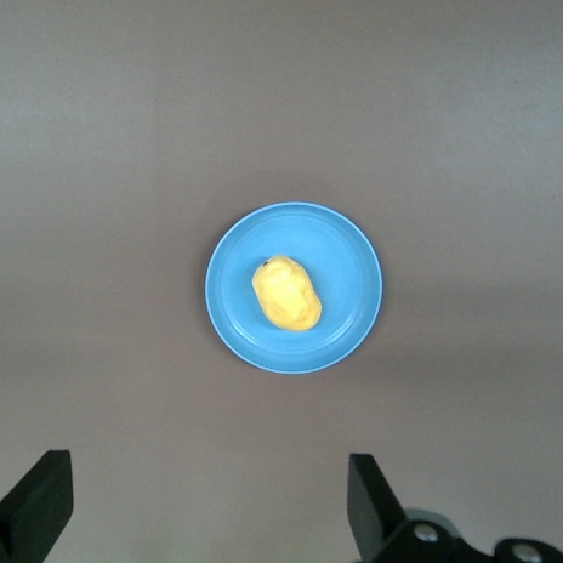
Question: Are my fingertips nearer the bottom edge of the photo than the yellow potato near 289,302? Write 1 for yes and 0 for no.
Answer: 1

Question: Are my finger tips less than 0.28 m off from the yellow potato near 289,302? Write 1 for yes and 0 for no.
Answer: 0

